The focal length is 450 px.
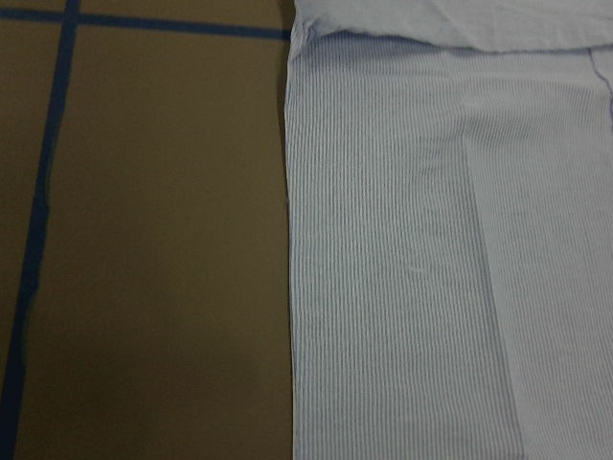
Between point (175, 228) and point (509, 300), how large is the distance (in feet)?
0.717

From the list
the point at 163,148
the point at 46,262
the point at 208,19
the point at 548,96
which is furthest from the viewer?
the point at 548,96

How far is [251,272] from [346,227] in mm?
68

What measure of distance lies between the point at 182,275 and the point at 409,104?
0.197m

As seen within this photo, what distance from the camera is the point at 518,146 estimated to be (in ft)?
1.084

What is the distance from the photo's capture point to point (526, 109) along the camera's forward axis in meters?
0.338

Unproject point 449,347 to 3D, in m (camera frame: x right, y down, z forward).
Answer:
(0.089, 0.071, 0.277)

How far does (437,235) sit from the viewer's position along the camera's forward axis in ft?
0.979

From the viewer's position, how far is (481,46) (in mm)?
349

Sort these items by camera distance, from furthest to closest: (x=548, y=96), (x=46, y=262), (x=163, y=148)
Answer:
(x=548, y=96) → (x=163, y=148) → (x=46, y=262)

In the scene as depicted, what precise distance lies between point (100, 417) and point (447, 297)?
0.213m

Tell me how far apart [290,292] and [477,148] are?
17.3 cm

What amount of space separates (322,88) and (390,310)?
159mm

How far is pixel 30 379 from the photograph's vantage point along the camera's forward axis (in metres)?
0.232

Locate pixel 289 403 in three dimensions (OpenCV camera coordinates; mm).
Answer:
(-10, 97, 251)

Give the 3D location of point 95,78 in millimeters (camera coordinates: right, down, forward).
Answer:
(-139, -102, 292)

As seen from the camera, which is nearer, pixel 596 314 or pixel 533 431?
pixel 533 431

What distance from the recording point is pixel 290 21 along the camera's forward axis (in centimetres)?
33.1

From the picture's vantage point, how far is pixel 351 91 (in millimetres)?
315

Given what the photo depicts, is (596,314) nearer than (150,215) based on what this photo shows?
No

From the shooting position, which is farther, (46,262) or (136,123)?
(136,123)

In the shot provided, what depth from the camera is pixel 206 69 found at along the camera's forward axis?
308 millimetres

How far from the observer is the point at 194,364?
0.816 ft
